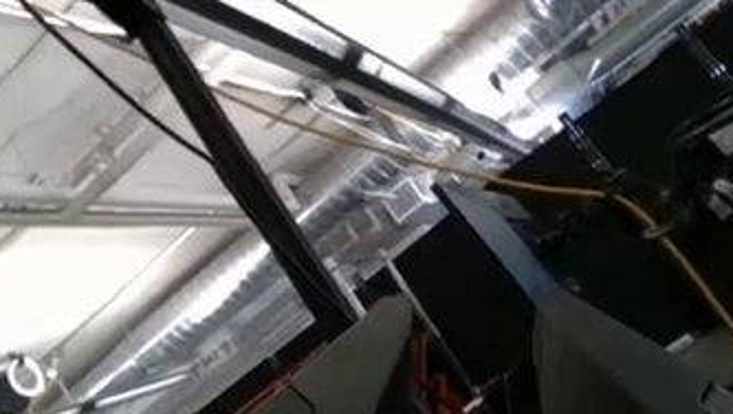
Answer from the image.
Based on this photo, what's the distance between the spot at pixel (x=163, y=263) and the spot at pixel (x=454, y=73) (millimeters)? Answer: 2301
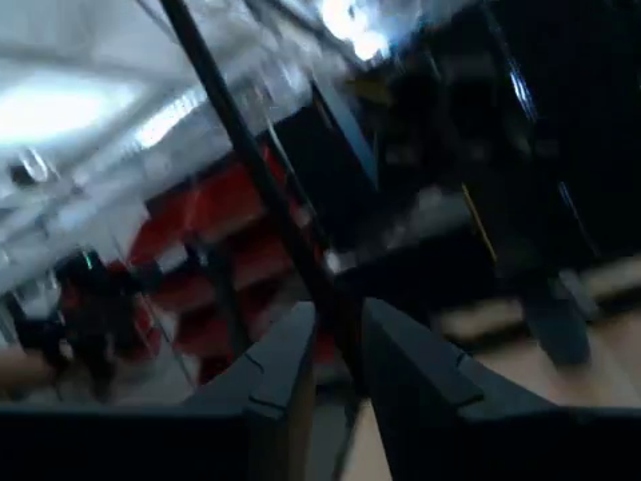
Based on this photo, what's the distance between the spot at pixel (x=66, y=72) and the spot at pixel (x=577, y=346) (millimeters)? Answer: 3798
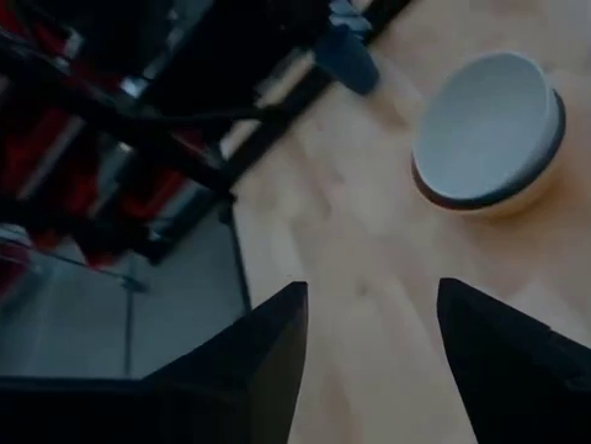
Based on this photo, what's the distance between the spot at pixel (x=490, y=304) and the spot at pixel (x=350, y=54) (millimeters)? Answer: 564
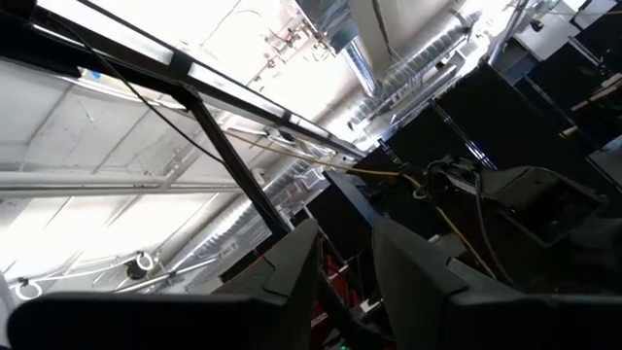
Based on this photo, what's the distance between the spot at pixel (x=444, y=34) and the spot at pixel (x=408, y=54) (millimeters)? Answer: 559
